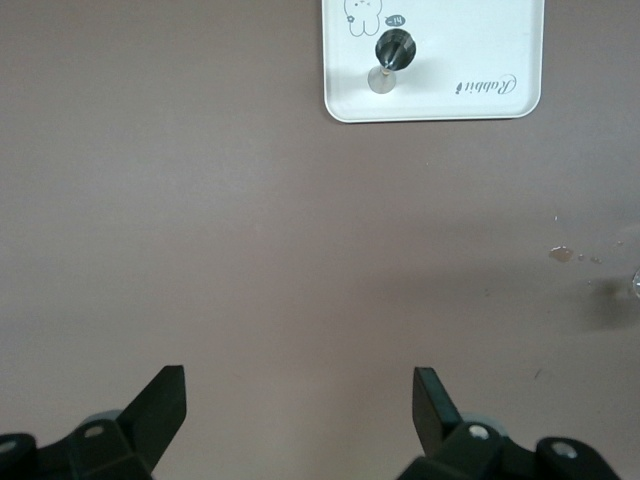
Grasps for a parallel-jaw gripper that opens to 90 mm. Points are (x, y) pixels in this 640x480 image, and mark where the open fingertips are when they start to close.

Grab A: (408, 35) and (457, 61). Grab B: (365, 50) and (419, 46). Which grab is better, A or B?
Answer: B

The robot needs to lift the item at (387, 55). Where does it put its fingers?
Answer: [[367, 43], [417, 68]]

